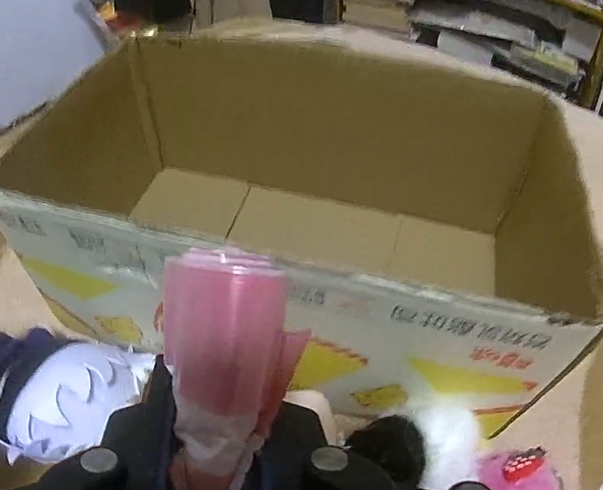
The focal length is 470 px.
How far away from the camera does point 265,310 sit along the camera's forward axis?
0.266 feet

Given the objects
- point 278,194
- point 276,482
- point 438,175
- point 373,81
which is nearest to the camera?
point 276,482

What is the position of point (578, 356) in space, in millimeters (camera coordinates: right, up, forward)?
(100, -38, 144)

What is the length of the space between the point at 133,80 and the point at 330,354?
19.8 centimetres

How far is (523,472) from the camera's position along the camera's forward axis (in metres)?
0.156

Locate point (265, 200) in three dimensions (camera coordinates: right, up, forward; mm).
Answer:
(-23, 29, 310)

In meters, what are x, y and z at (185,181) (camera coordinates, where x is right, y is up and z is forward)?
(-0.079, 0.045, 0.318)

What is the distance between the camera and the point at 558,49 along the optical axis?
97.3 centimetres

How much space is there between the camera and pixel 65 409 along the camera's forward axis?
16.2cm

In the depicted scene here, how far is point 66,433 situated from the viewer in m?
0.159

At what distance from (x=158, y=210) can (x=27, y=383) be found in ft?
0.513

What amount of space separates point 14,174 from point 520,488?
0.821ft

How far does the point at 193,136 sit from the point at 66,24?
1072mm

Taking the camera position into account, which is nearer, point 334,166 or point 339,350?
point 339,350

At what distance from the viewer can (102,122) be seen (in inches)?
9.57

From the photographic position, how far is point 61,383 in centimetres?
16.8

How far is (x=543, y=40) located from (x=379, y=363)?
113.7cm

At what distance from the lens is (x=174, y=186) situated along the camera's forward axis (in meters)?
0.316

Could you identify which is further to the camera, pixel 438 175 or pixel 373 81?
pixel 438 175

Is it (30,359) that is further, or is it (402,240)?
(402,240)

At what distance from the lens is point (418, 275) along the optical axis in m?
0.276

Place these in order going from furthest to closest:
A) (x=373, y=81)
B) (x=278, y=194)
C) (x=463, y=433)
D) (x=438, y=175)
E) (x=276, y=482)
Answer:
(x=278, y=194), (x=438, y=175), (x=373, y=81), (x=463, y=433), (x=276, y=482)

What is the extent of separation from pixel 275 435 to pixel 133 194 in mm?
246
